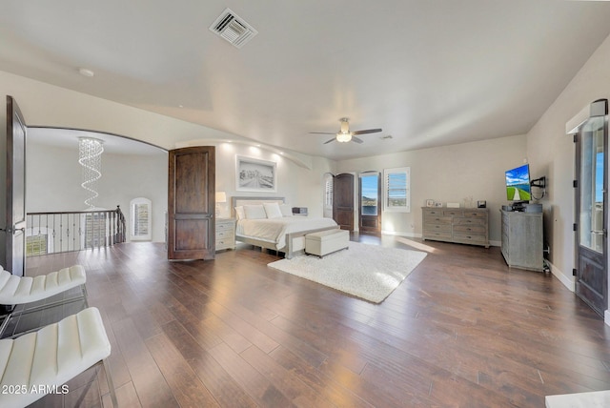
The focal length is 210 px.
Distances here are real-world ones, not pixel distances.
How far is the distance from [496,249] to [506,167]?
7.16 ft

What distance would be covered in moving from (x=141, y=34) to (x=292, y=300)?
3.34m

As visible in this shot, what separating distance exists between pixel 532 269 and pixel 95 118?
26.0 ft

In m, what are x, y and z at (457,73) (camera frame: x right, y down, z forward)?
(1.99, -1.70, 2.81)

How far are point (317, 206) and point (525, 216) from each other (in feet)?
19.2

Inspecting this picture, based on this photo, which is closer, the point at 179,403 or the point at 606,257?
the point at 179,403

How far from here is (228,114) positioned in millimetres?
4266

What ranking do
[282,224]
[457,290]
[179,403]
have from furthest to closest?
1. [282,224]
2. [457,290]
3. [179,403]

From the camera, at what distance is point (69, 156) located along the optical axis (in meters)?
7.07

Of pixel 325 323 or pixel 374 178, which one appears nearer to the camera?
pixel 325 323

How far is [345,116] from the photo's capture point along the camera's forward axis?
4277mm

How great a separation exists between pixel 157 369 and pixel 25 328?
1.75 metres

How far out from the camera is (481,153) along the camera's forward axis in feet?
19.8

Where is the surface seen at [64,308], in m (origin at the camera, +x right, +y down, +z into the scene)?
(-2.86, 1.24, 2.55)

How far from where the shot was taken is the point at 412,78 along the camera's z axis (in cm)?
294

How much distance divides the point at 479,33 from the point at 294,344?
3.47 meters

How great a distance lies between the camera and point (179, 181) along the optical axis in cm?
450

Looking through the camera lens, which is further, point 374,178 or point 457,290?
point 374,178

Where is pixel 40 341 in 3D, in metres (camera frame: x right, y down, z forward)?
(-1.48, 0.77, 1.20)

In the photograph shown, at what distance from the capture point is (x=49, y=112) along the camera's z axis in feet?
10.6

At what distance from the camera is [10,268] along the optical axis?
90.3 inches

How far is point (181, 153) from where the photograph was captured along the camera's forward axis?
450cm

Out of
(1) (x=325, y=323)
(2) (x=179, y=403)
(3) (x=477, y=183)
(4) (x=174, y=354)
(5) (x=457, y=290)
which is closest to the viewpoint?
(2) (x=179, y=403)
